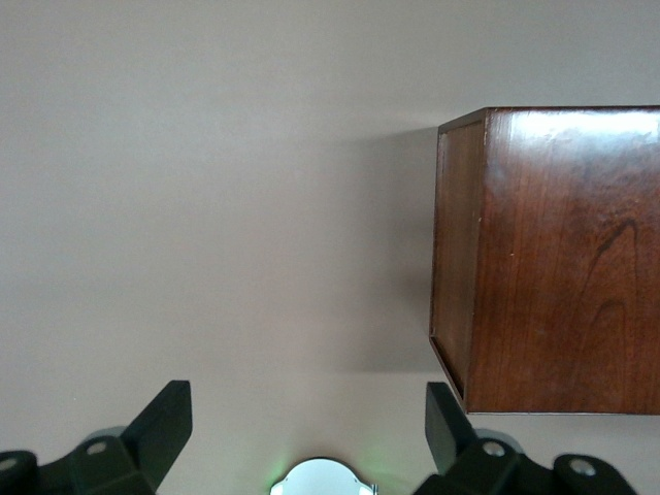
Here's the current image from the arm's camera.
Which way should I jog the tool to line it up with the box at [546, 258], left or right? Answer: right
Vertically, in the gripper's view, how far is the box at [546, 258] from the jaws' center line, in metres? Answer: 0.032m up
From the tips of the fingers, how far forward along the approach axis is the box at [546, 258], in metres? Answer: about 0.267m
